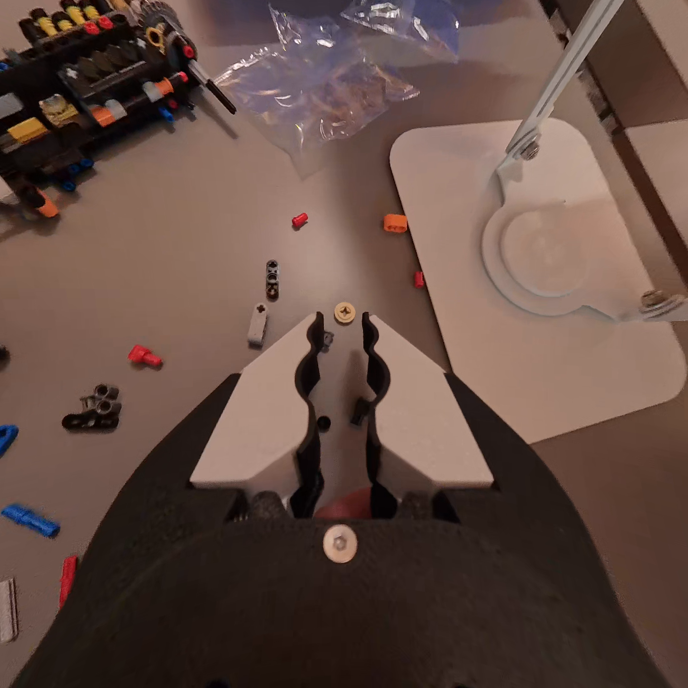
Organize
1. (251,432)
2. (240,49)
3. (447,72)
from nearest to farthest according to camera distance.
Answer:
(251,432)
(240,49)
(447,72)

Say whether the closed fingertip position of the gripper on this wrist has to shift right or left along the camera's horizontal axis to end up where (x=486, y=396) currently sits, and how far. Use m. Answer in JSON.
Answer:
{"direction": "right", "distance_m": 0.087}

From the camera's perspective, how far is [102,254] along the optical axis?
6.55 inches

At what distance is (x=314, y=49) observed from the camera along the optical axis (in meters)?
0.215

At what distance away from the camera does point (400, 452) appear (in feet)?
0.226

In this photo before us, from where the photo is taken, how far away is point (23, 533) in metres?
0.135

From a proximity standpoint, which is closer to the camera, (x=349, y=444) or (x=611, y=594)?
(x=611, y=594)

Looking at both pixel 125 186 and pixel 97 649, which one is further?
pixel 125 186

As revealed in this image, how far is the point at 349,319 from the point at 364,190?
9.5 centimetres

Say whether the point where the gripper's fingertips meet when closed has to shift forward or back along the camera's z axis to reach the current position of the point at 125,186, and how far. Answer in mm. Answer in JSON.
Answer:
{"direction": "forward", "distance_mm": 24}

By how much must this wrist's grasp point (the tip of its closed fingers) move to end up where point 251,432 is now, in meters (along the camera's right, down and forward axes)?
(-0.024, 0.037, -0.079)

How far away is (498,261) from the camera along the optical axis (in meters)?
0.192

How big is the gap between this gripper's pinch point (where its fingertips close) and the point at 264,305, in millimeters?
49

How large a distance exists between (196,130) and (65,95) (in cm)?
7.0

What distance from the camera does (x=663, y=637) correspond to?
6.44 inches

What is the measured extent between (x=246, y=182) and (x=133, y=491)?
188mm

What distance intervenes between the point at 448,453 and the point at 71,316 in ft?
0.653

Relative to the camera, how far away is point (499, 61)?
0.242 m

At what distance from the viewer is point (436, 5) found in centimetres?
23.6

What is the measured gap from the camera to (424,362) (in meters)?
0.099

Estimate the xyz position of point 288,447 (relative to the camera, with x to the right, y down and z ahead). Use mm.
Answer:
(-13, 25, 70)

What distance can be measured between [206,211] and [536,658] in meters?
0.220

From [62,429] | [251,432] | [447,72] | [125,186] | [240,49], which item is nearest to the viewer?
[251,432]

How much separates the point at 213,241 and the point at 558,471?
0.832 ft

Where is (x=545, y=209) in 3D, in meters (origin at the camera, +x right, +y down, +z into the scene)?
(0.144, -0.096, 0.206)

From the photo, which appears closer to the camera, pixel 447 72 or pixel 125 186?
pixel 125 186

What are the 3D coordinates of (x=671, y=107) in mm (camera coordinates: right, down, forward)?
(293, -212, 259)
